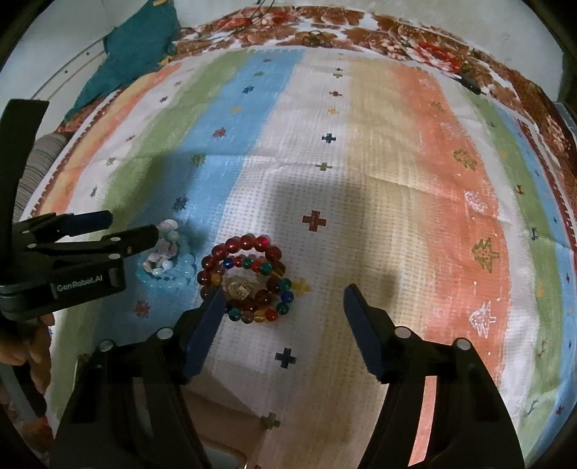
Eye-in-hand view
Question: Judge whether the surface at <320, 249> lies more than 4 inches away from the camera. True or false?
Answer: true

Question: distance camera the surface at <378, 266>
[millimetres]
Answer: 171

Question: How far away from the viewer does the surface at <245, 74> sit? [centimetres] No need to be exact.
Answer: 34

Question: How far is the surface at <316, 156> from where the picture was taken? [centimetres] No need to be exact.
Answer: 22

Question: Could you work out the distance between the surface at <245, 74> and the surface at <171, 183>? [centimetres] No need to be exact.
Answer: 27

